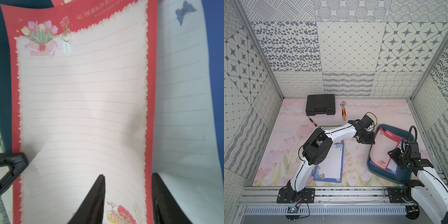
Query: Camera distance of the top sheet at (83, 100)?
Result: It's 138 millimetres away.
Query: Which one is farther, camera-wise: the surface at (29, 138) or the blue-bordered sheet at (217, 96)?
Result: the surface at (29, 138)
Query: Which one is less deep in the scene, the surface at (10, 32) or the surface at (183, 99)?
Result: The surface at (183, 99) sits closer.
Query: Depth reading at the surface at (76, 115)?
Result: 146 millimetres.
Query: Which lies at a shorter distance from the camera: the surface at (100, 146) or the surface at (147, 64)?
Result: The surface at (147, 64) is closer to the camera.
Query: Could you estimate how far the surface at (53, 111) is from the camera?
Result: Approximately 153 millimetres.
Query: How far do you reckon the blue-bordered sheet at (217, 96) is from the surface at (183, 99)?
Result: Roughly 19 millimetres.
